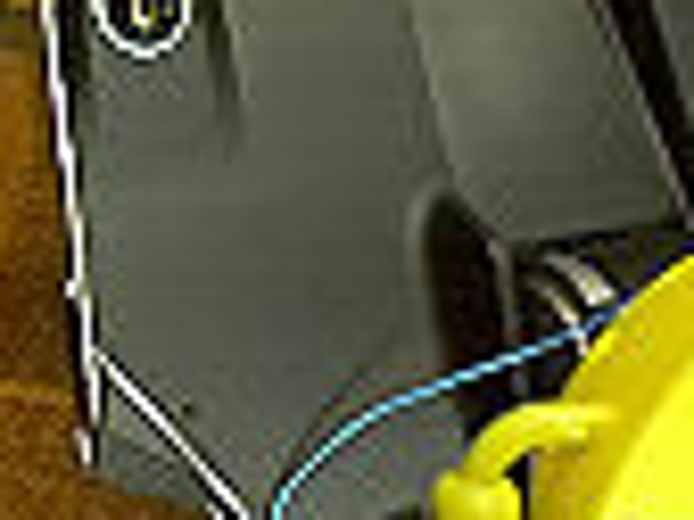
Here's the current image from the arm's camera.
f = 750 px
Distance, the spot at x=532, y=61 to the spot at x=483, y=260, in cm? About 19.6 centimetres.
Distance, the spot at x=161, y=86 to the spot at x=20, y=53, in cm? About 33.4 centimetres.
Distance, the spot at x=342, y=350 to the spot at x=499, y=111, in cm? About 21.5 centimetres.
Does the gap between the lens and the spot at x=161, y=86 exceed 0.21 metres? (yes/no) Yes.
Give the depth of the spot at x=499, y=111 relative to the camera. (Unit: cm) About 51.8 centimetres.
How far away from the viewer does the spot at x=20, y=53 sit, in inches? About 26.9 inches.
